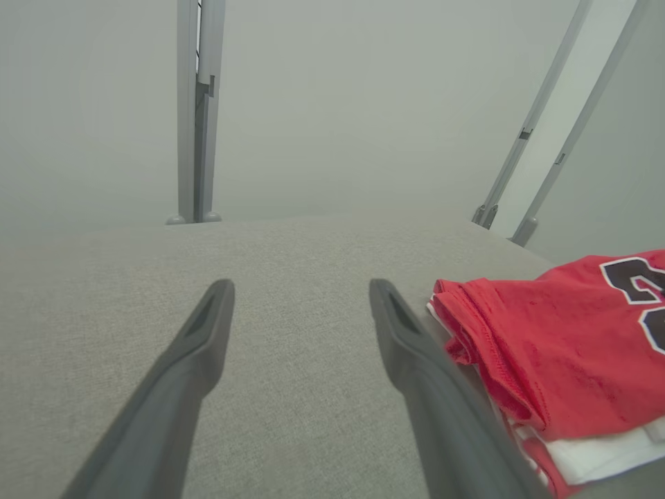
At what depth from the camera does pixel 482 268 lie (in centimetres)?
44.5

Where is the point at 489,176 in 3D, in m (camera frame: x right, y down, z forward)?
(0.502, -0.232, 1.131)

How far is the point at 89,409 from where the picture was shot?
16.8cm

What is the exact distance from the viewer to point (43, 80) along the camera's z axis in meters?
0.447

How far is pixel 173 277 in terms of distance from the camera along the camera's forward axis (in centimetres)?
28.3

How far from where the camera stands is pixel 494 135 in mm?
1035

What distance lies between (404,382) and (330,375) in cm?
16.1

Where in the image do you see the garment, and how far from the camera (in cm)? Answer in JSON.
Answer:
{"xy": [578, 360], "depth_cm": 24.2}

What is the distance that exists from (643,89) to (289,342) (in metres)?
1.086

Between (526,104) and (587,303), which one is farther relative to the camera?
(526,104)

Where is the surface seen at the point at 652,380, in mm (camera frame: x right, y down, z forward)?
(215, 87, 228)

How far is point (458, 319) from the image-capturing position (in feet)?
0.892

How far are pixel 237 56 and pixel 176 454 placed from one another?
655 mm

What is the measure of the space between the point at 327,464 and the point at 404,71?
31.43 inches

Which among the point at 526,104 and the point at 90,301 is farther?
the point at 526,104

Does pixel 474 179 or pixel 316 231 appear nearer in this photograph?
pixel 316 231

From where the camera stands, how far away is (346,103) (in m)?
0.737

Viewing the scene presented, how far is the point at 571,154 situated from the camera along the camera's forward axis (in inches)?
38.46
